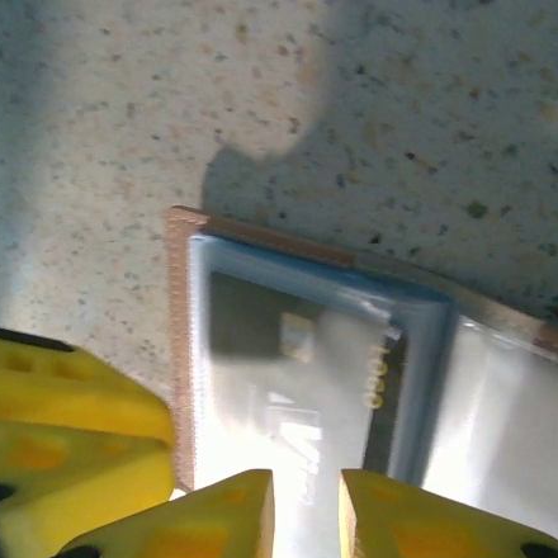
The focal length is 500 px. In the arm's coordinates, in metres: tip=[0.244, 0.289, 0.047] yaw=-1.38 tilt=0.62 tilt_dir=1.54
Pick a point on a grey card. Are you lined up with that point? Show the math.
Grey card: pixel (297, 381)
Going straight down, the gripper lands at: (365, 435)
Gap right in the image ≈ -0.018 m
Gap up in the image ≈ 0.009 m
Image right, in the arm's axes = (cos(yaw), sin(yaw)) = (cos(-1.38), sin(-1.38)) = (0.190, -0.982)
Image up, in the arm's axes = (-sin(yaw), cos(yaw)) = (0.982, 0.190)
Move = gap right * image right + gap up * image up = -0.018 * (0.190, -0.982) + 0.009 * (0.982, 0.190) = (0.005, 0.019) m
Target = tip + move = (0.244, 0.289) + (0.005, 0.019) = (0.249, 0.308) m
Distance to move = sqrt(0.005^2 + 0.019^2) = 0.01965 m
Lined up (within 0.02 m)? 0.01965 < 0.02, so yes
